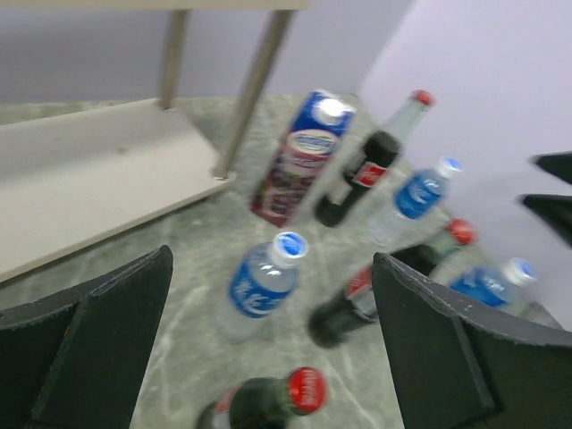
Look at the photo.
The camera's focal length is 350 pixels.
Placing cropped thumbnails of the Pocari Sweat bottle @ (266, 276) and the cola bottle @ (380, 149) side by side in their original left-to-right order, which would be at the left end, the cola bottle @ (380, 149) or the Pocari Sweat bottle @ (266, 276)?
The Pocari Sweat bottle.

If the cola bottle @ (380, 149) were nudged slightly to the right from the camera's view, would the cola bottle @ (380, 149) and the Pocari Sweat bottle @ (266, 276) end up closer together or further apart?
Further apart.

Suppose a person claims the Pocari Sweat bottle @ (266, 276) is farther from the lens than the cola bottle @ (380, 149). Is that person right or wrong?
Wrong.

